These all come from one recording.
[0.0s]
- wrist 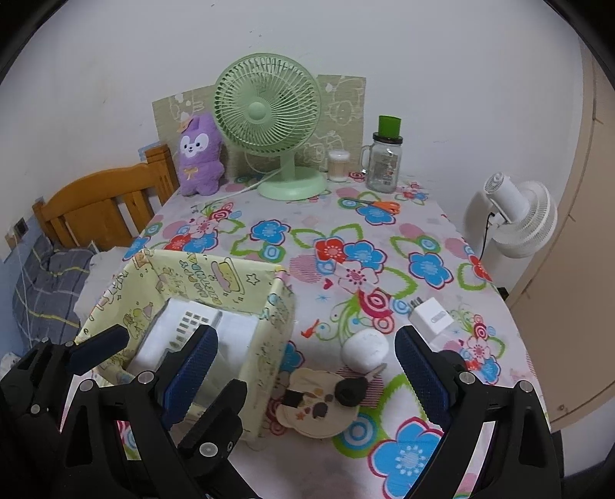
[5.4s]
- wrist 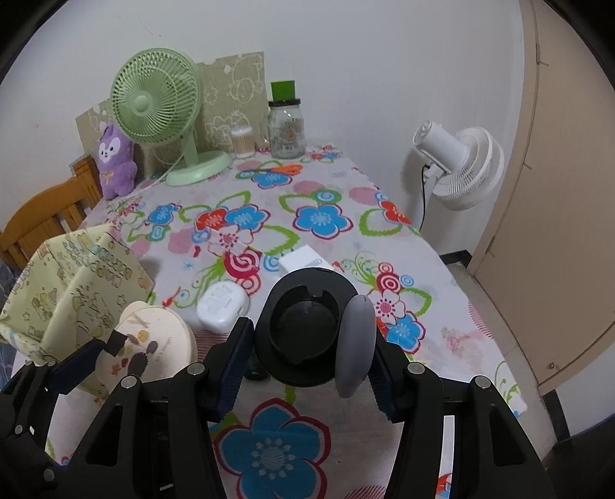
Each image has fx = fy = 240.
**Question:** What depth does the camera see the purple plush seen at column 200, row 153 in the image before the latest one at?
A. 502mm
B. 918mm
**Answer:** A

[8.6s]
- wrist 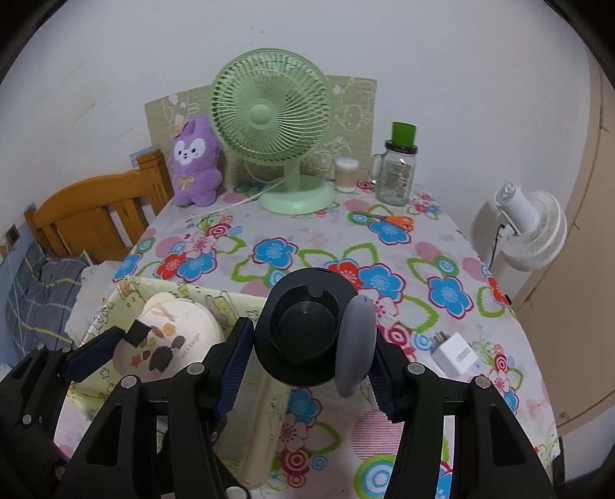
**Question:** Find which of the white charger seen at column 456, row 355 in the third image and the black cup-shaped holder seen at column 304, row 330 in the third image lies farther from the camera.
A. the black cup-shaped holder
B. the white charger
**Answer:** B

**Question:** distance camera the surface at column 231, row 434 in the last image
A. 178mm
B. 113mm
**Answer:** A

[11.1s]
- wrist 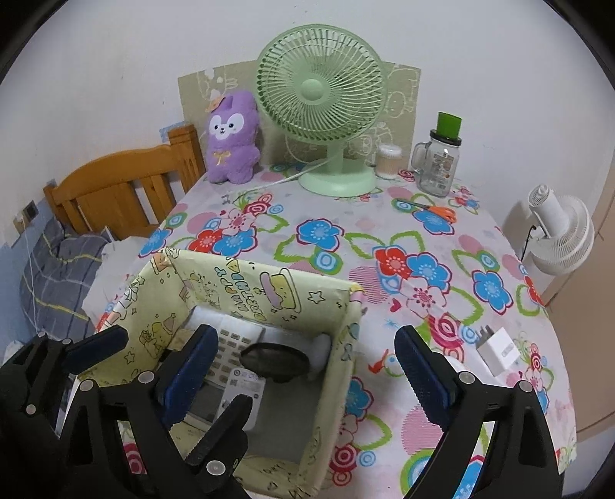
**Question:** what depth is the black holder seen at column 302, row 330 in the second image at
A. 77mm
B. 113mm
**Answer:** B

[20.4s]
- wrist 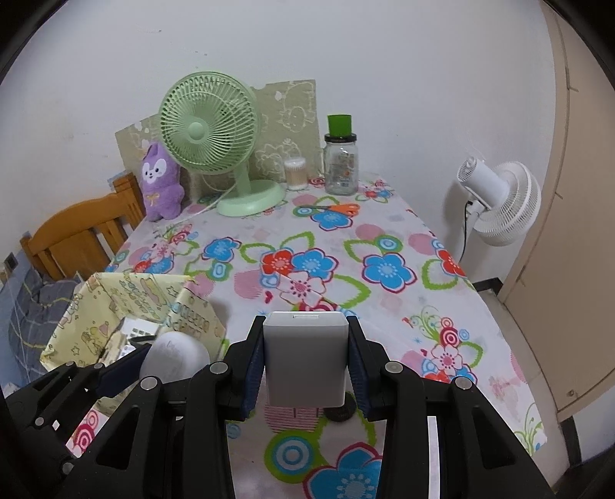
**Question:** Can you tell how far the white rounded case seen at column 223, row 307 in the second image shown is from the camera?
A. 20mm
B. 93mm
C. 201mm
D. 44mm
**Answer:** C

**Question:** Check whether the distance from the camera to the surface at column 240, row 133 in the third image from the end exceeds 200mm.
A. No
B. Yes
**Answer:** B

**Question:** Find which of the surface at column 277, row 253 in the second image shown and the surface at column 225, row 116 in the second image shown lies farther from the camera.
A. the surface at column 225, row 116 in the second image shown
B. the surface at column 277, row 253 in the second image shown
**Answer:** A

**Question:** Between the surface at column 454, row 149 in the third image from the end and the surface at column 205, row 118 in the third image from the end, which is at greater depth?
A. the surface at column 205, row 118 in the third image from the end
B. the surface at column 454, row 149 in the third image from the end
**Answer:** B

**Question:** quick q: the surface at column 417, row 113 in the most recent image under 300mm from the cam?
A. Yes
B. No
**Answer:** B

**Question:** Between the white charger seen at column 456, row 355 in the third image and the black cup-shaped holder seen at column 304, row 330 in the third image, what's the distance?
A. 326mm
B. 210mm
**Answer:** B

